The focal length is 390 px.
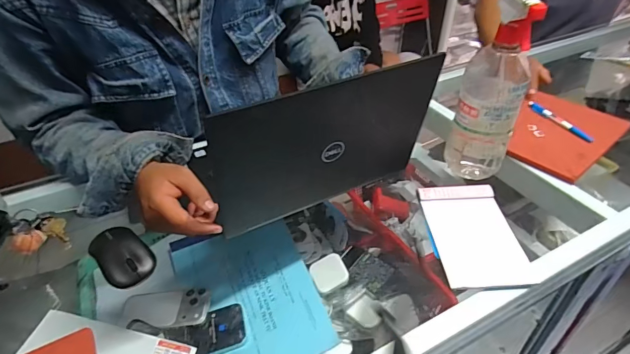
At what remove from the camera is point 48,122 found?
57.7cm

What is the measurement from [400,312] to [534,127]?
1.303 feet

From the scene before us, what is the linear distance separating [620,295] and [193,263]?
1246mm

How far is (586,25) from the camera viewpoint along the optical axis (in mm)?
1054

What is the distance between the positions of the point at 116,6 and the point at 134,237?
0.310 m

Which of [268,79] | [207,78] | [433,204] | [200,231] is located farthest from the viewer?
[268,79]

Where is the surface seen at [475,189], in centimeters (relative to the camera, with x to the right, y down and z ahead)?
(23.4, 1.8, 57.3)

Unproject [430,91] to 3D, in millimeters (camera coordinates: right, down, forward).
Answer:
(150, -112, 513)

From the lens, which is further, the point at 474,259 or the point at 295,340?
the point at 295,340

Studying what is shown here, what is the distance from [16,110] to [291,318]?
0.508 meters

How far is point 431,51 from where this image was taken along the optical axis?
2056mm

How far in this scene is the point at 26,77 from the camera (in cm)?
54.9

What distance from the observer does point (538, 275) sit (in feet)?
1.559

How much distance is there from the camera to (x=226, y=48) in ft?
2.060

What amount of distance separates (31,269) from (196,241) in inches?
9.79

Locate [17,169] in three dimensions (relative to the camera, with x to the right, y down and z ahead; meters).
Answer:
(-1.323, -0.032, 1.756)

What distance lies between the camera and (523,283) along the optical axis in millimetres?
469

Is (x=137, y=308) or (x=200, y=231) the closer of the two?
(x=200, y=231)

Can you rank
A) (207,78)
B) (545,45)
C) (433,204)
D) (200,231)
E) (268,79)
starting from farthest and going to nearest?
(545,45) → (268,79) → (207,78) → (433,204) → (200,231)

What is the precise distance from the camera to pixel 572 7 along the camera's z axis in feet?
3.374

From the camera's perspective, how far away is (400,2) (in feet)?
6.405

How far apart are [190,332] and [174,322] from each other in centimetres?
3.2
